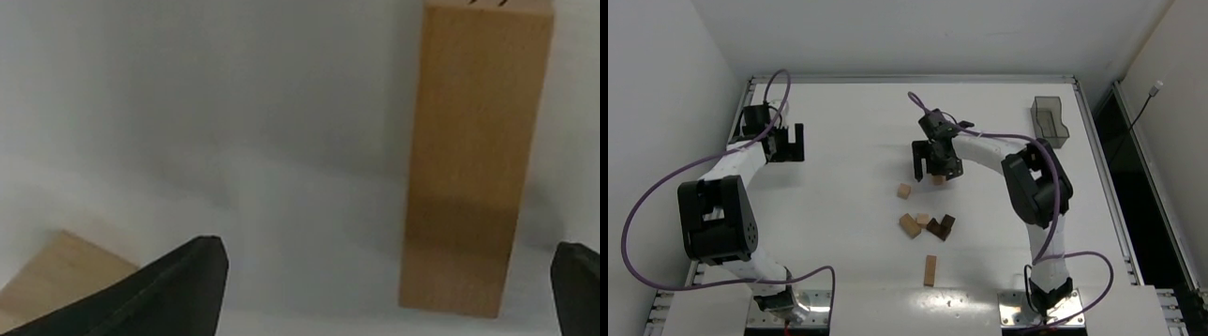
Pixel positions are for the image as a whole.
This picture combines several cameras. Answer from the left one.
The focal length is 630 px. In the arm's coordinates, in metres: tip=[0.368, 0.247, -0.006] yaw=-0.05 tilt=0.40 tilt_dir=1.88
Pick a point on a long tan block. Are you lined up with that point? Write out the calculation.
Long tan block: pixel (475, 152)
Going straight down, the gripper lands at: (389, 231)
Error right in the image ~ 0.021 m
Error up in the image ~ 0.030 m
Image right, in the arm's axes = (cos(yaw), sin(yaw)) = (cos(-0.05), sin(-0.05)) = (0.999, -0.050)
Image up, in the arm's axes = (-sin(yaw), cos(yaw)) = (0.050, 0.999)
Move = error right * image right + error up * image up = 0.021 * (0.999, -0.050) + 0.030 * (0.050, 0.999) = (0.022, 0.029) m
Target = tip + move = (0.368, 0.247) + (0.022, 0.029) = (0.390, 0.276) m
Distance to move = sqrt(0.022**2 + 0.029**2) = 0.036 m
Lined up (within 0.02 m)? 0.036 >= 0.02, so no
